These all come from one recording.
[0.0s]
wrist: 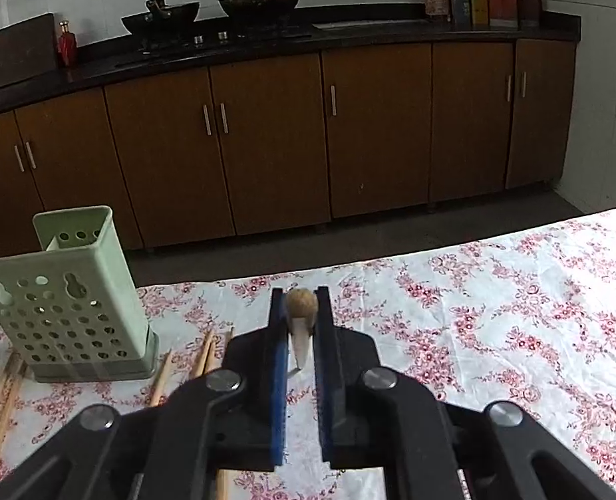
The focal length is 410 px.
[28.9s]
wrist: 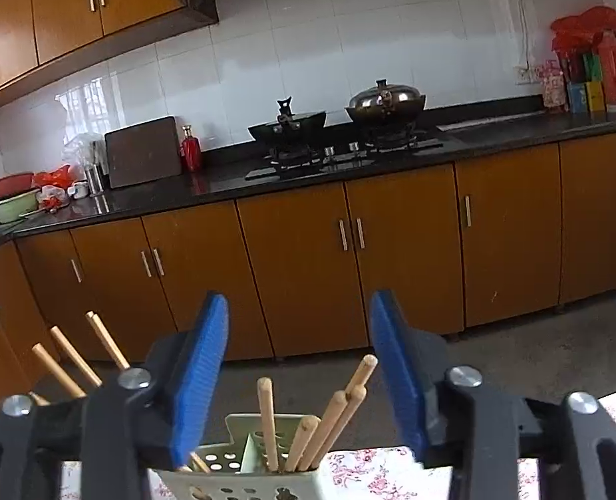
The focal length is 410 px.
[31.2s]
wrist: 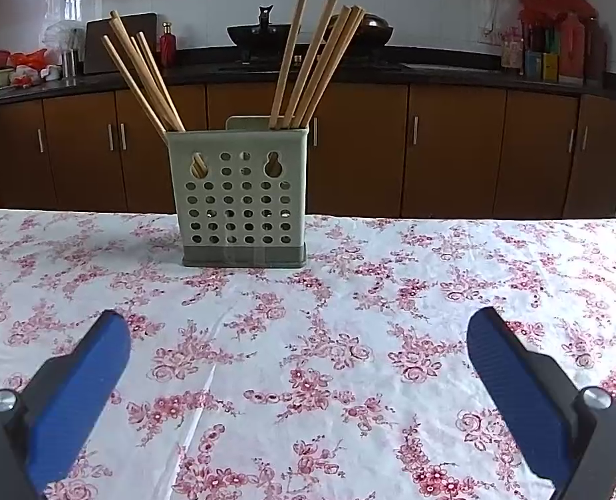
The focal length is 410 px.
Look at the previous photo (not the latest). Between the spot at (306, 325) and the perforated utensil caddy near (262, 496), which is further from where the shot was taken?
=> spot at (306, 325)
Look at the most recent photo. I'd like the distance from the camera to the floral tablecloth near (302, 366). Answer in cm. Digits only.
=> 28.9
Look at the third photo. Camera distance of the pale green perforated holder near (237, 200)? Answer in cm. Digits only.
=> 38.0
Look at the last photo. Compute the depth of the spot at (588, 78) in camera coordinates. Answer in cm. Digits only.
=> 150.0
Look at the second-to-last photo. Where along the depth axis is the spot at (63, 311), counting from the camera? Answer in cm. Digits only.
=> 163.5
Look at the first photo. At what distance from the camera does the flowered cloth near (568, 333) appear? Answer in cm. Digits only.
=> 32.5
